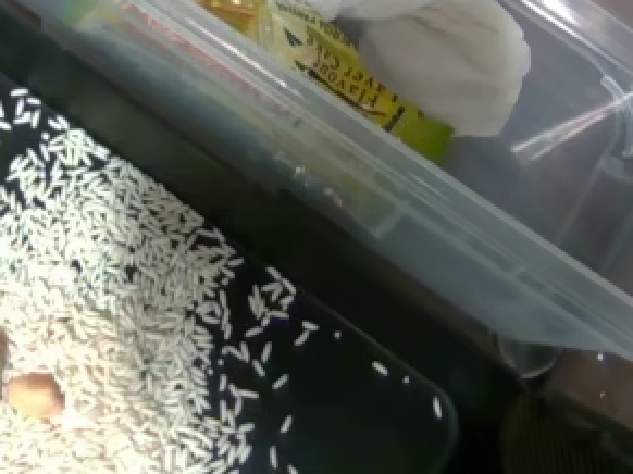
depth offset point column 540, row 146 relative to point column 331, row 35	3.7 cm.
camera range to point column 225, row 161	24.2 cm.
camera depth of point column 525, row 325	24.6 cm.
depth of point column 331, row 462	24.6 cm.
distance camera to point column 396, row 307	25.0 cm.
